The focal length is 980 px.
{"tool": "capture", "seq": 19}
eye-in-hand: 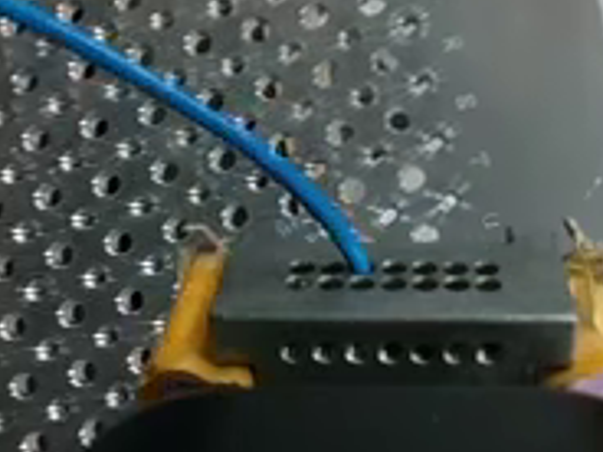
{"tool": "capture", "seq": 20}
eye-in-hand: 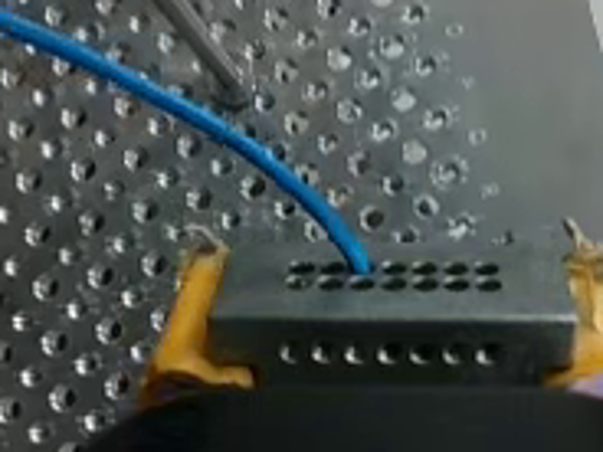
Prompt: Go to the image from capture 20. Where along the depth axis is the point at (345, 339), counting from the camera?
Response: 110 millimetres

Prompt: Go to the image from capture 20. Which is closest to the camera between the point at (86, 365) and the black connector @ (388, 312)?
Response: the black connector @ (388, 312)

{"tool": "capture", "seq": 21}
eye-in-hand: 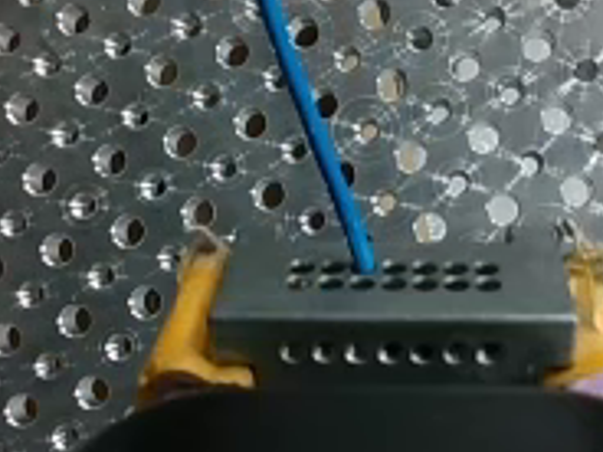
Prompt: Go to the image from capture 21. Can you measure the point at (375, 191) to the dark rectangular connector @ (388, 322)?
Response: 168 millimetres

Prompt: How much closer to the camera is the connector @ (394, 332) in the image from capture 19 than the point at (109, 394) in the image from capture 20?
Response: 257 millimetres

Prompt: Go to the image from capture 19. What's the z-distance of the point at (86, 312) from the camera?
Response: 347 millimetres

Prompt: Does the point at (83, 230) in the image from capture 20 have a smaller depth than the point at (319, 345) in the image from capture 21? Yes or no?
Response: no

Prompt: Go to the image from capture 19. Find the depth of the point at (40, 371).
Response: 346 millimetres

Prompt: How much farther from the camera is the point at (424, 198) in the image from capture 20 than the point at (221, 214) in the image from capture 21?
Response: 75 millimetres

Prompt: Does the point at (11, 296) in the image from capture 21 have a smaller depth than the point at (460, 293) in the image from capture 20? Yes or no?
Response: no

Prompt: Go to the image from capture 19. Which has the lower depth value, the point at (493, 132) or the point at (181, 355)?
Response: the point at (181, 355)

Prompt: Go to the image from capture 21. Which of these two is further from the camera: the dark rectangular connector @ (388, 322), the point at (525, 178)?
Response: the point at (525, 178)

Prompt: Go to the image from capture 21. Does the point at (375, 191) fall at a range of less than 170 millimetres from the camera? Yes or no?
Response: no

